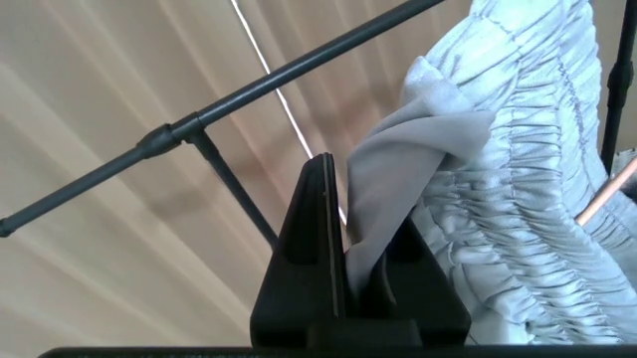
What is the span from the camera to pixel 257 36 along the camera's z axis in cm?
64.2

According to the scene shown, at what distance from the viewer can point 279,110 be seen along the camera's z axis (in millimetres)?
739

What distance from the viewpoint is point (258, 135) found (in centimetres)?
79.3

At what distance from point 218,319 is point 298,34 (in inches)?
36.76

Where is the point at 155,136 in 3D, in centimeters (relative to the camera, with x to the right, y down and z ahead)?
(-20.4, -5.5, 41.7)

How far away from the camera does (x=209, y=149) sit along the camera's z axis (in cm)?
45.0

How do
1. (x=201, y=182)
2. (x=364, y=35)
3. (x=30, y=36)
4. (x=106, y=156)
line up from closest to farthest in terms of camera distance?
(x=364, y=35)
(x=30, y=36)
(x=106, y=156)
(x=201, y=182)

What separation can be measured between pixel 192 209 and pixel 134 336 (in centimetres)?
50.0

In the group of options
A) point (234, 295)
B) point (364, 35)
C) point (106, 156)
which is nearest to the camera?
point (364, 35)

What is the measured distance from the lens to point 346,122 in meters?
0.85

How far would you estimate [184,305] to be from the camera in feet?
3.32

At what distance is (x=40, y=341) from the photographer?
2.969ft

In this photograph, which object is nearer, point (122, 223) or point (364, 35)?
point (364, 35)

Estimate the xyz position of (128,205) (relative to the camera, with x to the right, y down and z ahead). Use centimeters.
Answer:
(-43.9, 6.2, 76.4)

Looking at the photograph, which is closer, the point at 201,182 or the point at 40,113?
the point at 40,113

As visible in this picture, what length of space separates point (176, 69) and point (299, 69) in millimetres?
354

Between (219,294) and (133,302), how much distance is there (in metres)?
0.24

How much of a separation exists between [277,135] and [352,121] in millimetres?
202

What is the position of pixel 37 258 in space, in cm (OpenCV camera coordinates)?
(-66.4, 19.0, 77.2)

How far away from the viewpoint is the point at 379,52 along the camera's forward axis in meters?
0.78

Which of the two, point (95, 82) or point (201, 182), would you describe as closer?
point (95, 82)

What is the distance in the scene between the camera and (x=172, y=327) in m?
1.03

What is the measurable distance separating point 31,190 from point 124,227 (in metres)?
0.20
